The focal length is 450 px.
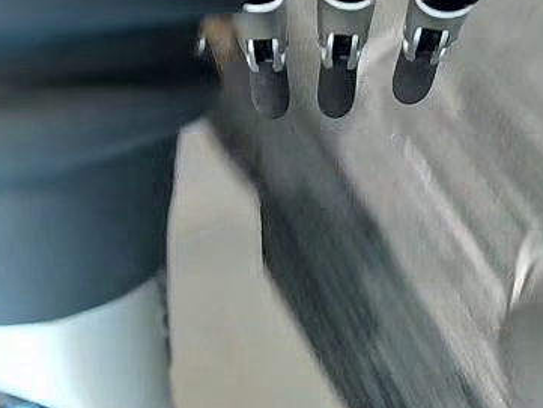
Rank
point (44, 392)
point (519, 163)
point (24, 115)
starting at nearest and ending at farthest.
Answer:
point (24, 115), point (44, 392), point (519, 163)

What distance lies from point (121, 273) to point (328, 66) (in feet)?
0.412

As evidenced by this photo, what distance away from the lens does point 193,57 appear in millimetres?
61

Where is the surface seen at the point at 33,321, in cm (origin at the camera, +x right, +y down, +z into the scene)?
(-3.5, 1.7, 7.0)

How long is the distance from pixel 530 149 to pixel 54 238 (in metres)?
0.569

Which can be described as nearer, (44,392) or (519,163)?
(44,392)

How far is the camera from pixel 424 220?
56.8cm

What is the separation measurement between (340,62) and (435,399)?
485 millimetres

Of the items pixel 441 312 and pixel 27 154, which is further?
pixel 441 312

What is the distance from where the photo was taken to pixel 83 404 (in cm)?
7.9

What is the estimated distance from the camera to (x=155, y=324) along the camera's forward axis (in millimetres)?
81

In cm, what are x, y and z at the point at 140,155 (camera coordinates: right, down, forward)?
(-1.8, -0.7, 6.4)

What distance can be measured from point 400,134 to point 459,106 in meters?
0.082

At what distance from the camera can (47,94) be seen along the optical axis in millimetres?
54

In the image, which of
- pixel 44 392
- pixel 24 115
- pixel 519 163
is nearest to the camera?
pixel 24 115

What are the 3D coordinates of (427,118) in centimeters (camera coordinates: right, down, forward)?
(20.9, -11.5, 59.7)

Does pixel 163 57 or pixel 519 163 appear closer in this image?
pixel 163 57

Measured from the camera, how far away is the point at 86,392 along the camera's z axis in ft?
0.255

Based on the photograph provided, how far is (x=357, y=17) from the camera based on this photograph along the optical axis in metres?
0.148

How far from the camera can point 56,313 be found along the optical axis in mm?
70

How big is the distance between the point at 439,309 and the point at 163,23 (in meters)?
0.553

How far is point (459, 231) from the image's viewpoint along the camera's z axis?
54.6 cm

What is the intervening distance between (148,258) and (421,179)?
554 mm
